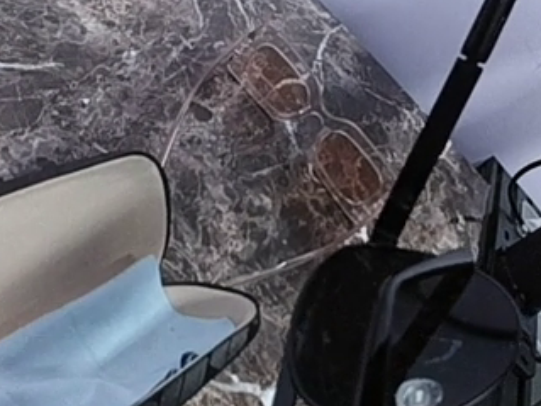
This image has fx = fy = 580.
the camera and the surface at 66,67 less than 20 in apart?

Yes.

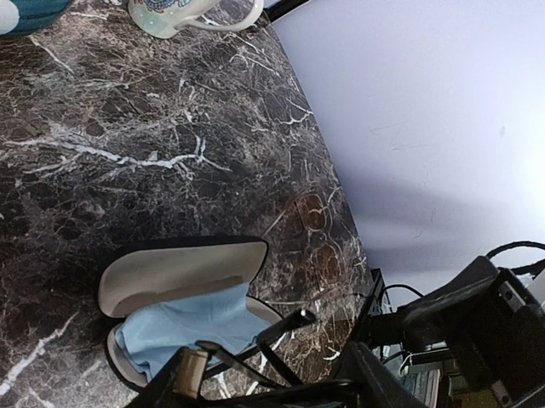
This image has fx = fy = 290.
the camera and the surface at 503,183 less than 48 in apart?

Yes.

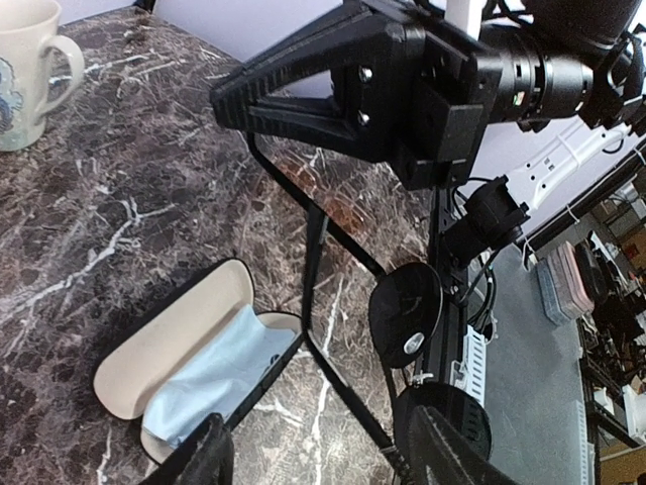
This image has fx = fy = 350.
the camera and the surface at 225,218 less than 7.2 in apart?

No.

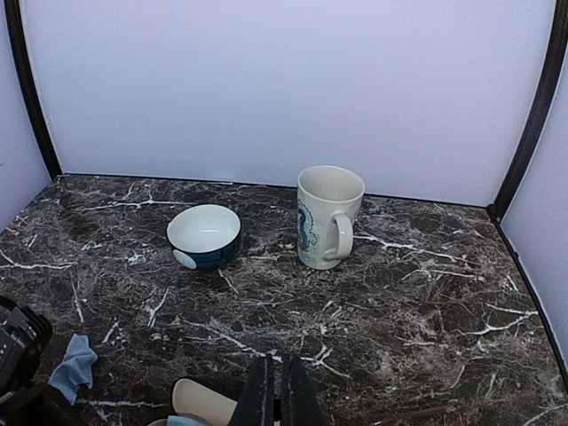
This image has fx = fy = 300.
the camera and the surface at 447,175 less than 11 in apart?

No.

